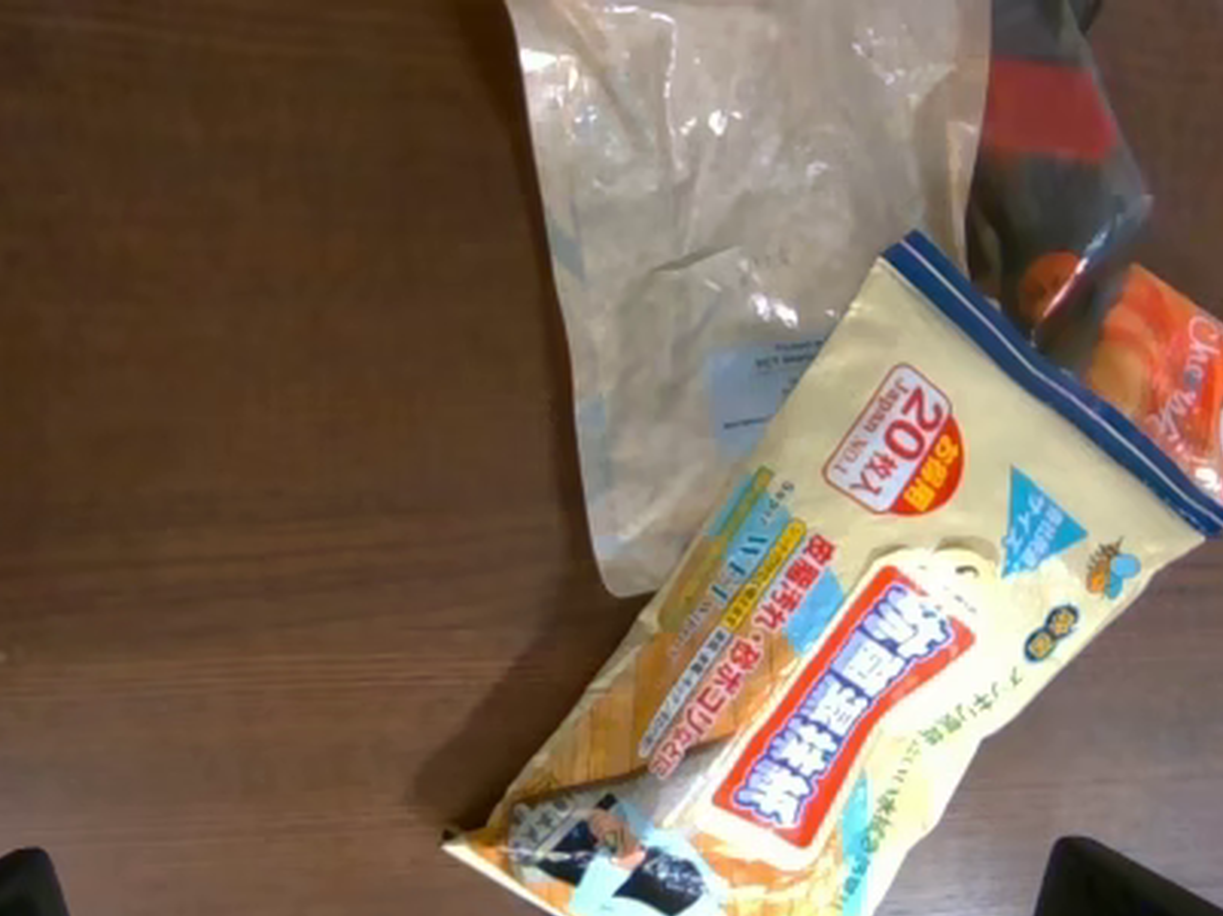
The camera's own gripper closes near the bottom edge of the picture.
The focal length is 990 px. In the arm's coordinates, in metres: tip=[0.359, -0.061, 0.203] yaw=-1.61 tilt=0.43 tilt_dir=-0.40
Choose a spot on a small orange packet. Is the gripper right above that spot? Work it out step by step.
Small orange packet: at (1175, 369)
Where the gripper would land: (444, 622)
Offset right in the picture ≈ 0.229 m
Offset up in the picture ≈ 0.082 m
Picture right, in the arm's axes = (cos(yaw), sin(yaw)) = (cos(-1.61), sin(-1.61)) = (-0.039, -0.999)
Picture up, in the arm's axes = (-sin(yaw), cos(yaw)) = (0.999, -0.039)
Move = offset right × picture right + offset up × picture up = 0.229 × (-0.039, -0.999) + 0.082 × (0.999, -0.039) = (0.073, -0.232) m
Goal = tip + move = (0.359, -0.061) + (0.073, -0.232) = (0.432, -0.293) m
Distance to move = √(0.073² + (-0.232)²) = 0.243 m
Lined up (within 0.02 m)? 0.243 ≥ 0.02, so no
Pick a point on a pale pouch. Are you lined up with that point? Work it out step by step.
Pale pouch: at (749, 123)
Where the gripper would land: (444, 622)
Offset right in the picture ≈ 0.086 m
Offset up in the picture ≈ 0.148 m
Picture right, in the arm's axes = (cos(yaw), sin(yaw)) = (cos(-1.61), sin(-1.61)) = (-0.039, -0.999)
Picture up, in the arm's axes = (-sin(yaw), cos(yaw)) = (0.999, -0.039)
Move = offset right × picture right + offset up × picture up = 0.086 × (-0.039, -0.999) + 0.148 × (0.999, -0.039) = (0.144, -0.092) m
Goal = tip + move = (0.359, -0.061) + (0.144, -0.092) = (0.503, -0.153) m
Distance to move = √(0.144² + (-0.092)²) = 0.171 m
Lined up (within 0.02 m)? 0.171 ≥ 0.02, so no
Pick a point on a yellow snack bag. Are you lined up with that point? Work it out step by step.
Yellow snack bag: at (959, 512)
Where the gripper would land: (444, 622)
Offset right in the picture ≈ 0.140 m
Offset up in the picture ≈ 0.037 m
Picture right, in the arm's axes = (cos(yaw), sin(yaw)) = (cos(-1.61), sin(-1.61)) = (-0.039, -0.999)
Picture up, in the arm's axes = (-sin(yaw), cos(yaw)) = (0.999, -0.039)
Move = offset right × picture right + offset up × picture up = 0.140 × (-0.039, -0.999) + 0.037 × (0.999, -0.039) = (0.032, -0.141) m
Goal = tip + move = (0.359, -0.061) + (0.032, -0.141) = (0.391, -0.202) m
Distance to move = √(0.032² + (-0.141)²) = 0.145 m
Lined up (within 0.02 m)? 0.145 ≥ 0.02, so no
